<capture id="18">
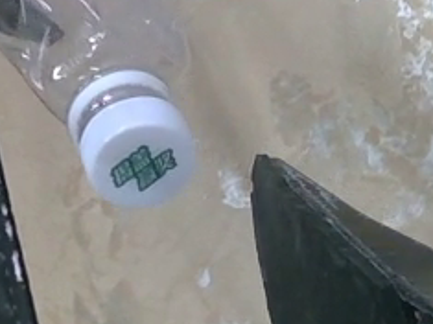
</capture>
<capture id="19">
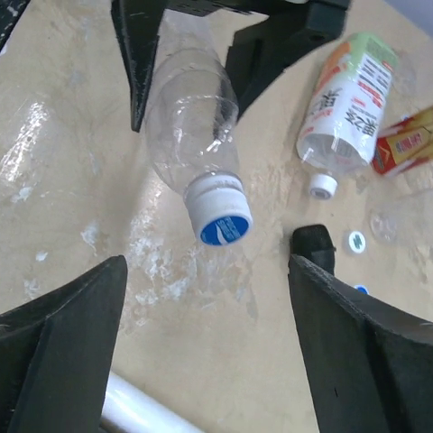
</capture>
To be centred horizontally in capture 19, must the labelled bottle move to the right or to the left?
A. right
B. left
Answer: B. left
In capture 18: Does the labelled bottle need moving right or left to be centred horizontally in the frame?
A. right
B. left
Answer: A. right
